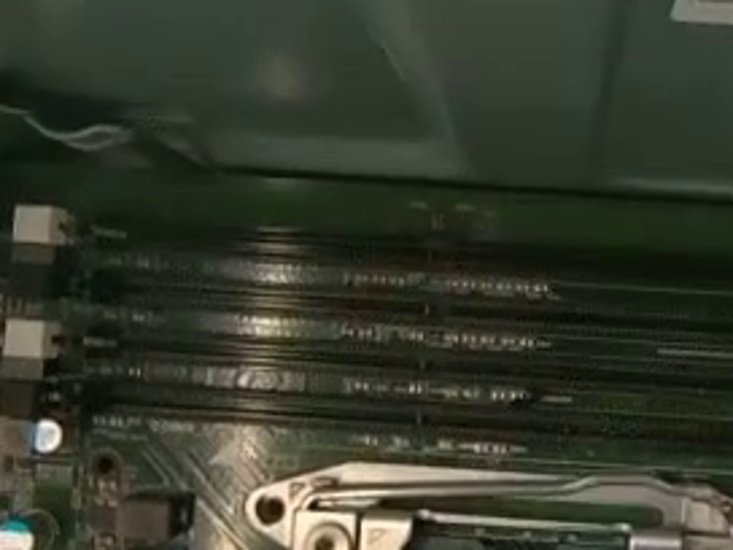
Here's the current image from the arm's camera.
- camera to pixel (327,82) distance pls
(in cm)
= 15.0
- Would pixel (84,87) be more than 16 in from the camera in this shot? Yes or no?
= no
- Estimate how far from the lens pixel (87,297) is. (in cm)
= 20.6
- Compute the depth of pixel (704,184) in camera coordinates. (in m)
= 0.187
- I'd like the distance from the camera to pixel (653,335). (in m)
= 0.195
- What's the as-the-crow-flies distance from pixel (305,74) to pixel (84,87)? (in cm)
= 4.3
